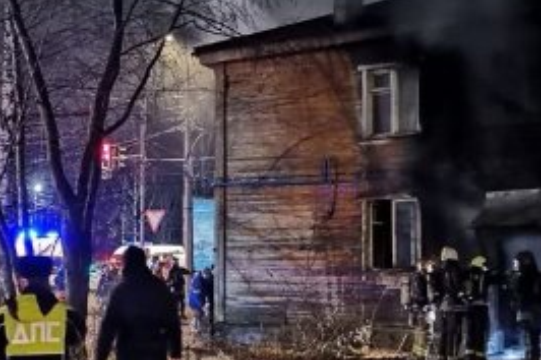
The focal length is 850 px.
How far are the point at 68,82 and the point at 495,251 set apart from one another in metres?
7.80

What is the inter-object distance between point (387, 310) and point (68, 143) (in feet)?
22.4

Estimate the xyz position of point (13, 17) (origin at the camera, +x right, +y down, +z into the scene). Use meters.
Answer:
(-3.27, -2.07, 10.61)

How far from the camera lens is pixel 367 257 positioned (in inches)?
657

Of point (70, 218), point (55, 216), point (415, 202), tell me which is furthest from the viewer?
point (415, 202)

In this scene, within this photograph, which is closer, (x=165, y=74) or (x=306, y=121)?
(x=165, y=74)

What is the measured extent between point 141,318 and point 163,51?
20.9 ft

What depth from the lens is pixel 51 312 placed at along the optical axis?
213 inches

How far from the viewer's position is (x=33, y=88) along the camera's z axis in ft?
38.2

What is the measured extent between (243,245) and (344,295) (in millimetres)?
2610

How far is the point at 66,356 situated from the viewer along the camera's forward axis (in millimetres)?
5443

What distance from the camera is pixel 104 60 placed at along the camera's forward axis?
11785 millimetres

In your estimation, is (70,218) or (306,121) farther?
(306,121)

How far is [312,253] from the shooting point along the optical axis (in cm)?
1731

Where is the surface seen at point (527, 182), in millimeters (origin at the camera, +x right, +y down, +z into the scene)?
(4405, 50, 15113)

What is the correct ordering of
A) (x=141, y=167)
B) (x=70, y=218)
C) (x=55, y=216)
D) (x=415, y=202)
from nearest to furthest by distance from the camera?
1. (x=70, y=218)
2. (x=55, y=216)
3. (x=415, y=202)
4. (x=141, y=167)

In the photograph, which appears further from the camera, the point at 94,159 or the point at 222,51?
the point at 222,51

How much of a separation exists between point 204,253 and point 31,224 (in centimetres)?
2696

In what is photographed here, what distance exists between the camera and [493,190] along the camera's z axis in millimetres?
15436

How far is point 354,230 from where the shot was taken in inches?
667

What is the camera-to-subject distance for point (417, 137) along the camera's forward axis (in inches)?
641

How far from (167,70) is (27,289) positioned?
305 inches

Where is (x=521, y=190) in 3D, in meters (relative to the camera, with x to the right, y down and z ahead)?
(4.30, 0.19, 15.10)
